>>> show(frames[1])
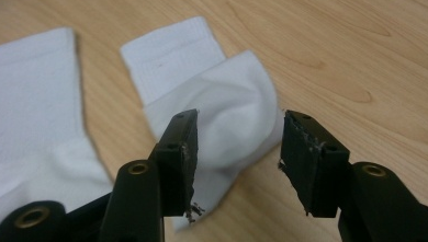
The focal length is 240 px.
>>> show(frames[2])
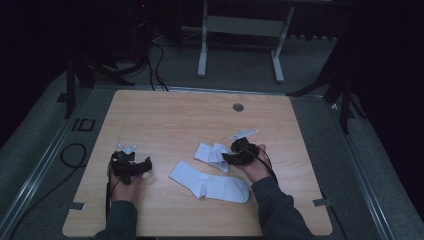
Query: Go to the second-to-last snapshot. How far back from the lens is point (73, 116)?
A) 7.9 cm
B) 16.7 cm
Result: B
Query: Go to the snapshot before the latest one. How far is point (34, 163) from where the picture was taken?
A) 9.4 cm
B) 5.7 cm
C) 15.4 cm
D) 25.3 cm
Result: C
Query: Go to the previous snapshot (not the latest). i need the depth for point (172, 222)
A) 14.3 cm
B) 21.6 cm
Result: A
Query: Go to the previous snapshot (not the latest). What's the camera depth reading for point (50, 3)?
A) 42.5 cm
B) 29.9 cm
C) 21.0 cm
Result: C
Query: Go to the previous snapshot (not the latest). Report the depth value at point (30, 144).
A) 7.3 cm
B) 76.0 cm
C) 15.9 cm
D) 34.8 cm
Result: C
